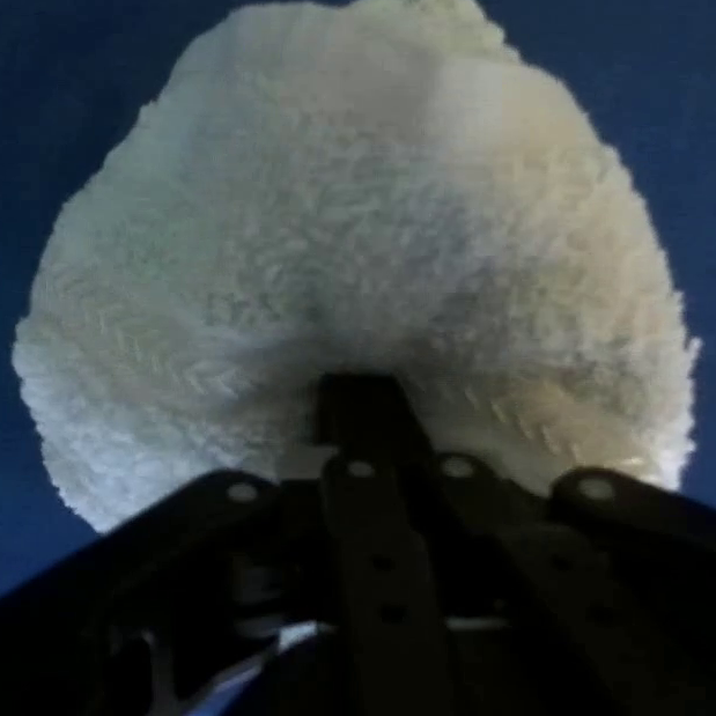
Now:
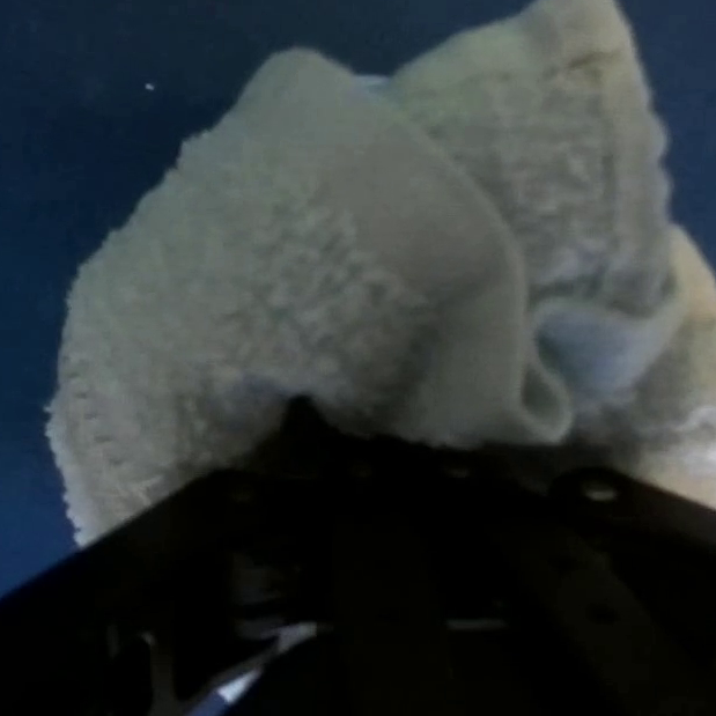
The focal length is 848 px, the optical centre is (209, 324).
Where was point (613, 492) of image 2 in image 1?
on the gripper
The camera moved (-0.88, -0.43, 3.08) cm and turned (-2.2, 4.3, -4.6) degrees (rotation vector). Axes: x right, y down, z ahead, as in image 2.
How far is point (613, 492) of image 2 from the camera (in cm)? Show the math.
Match in image 1: it moves with the camera, so can't triangulate
Depth: about 11.8 cm
